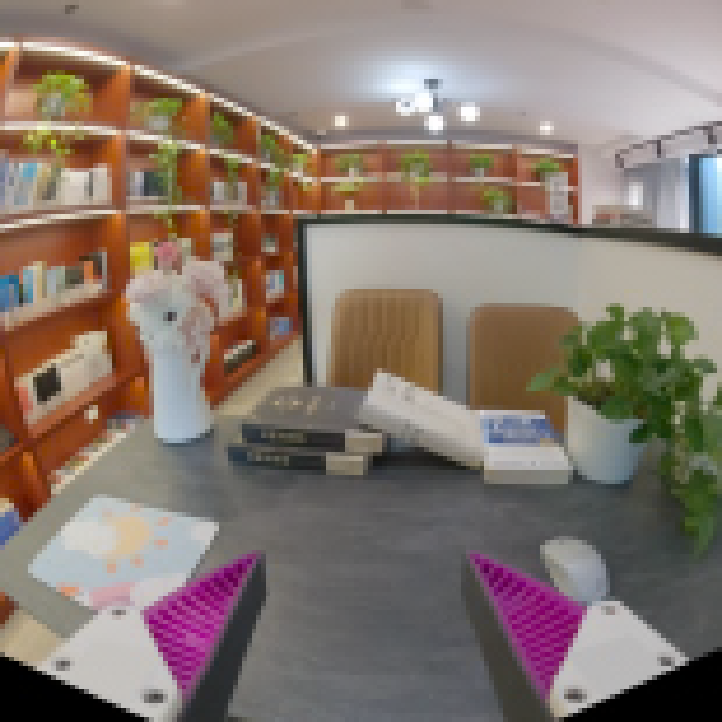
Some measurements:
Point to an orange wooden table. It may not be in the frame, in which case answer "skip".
skip
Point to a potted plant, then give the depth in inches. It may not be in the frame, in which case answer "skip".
(645, 384), 16 inches
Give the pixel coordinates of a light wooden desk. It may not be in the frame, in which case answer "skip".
skip
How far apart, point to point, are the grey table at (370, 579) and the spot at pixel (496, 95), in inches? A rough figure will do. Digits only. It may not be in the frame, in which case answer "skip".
138
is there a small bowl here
No.
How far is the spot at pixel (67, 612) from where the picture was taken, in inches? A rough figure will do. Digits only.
12
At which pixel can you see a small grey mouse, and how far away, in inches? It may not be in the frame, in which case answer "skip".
(575, 575), 14 inches
